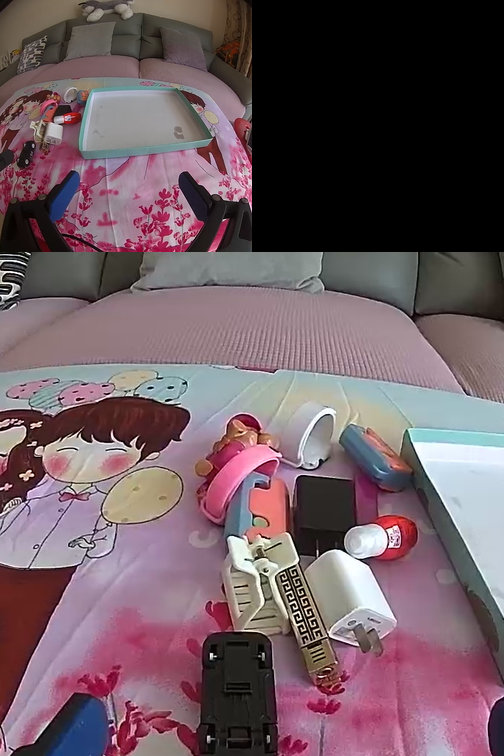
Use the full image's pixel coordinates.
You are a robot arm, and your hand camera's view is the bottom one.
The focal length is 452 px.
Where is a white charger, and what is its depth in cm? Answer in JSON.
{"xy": [356, 605], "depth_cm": 22.5}
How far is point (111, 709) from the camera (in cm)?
20.4
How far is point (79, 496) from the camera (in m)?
0.318
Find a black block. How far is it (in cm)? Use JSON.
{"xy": [323, 509], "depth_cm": 29.3}
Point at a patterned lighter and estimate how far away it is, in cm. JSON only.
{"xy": [309, 626], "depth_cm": 23.4}
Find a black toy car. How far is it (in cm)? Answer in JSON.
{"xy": [239, 703], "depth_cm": 19.4}
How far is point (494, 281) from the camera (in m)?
0.841
